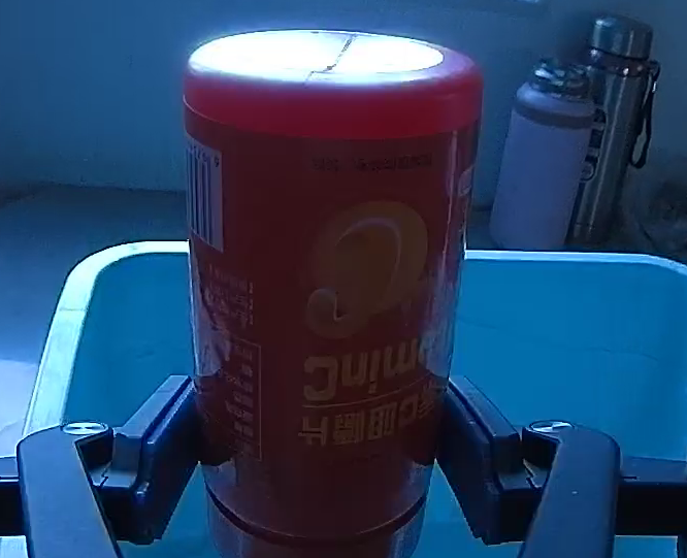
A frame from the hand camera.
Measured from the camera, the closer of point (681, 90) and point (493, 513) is point (493, 513).
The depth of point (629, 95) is 74 centimetres.
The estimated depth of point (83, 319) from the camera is 28 centimetres.
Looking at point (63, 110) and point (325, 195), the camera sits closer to point (325, 195).
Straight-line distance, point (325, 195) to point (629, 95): 72 centimetres.
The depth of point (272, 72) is 10 centimetres.
